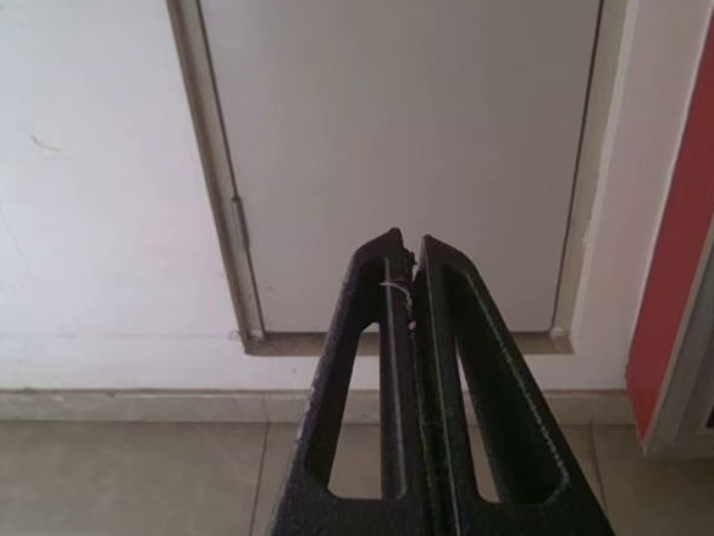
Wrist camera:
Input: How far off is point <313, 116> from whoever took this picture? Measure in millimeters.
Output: 1126
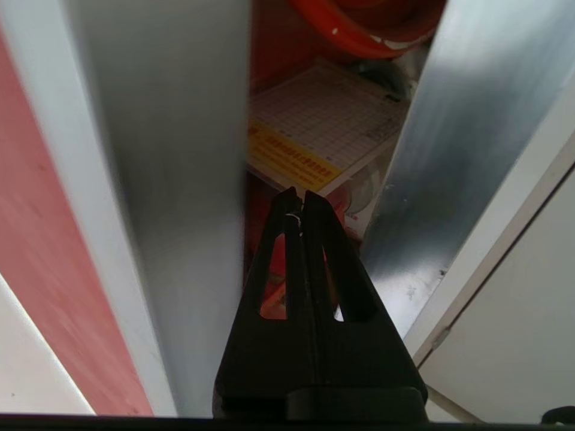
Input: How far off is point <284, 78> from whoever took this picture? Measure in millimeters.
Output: 425
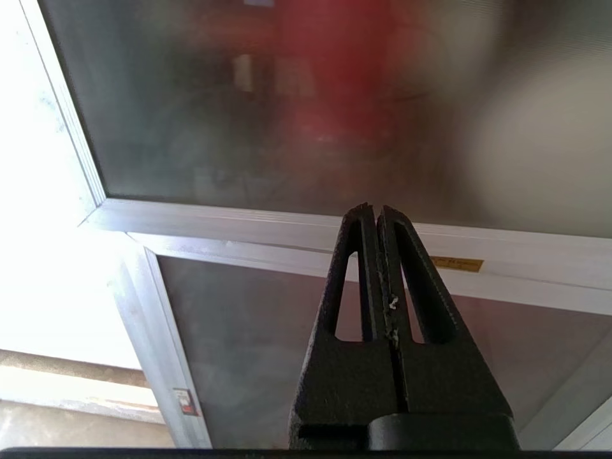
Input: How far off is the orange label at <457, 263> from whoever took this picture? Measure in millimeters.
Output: 370
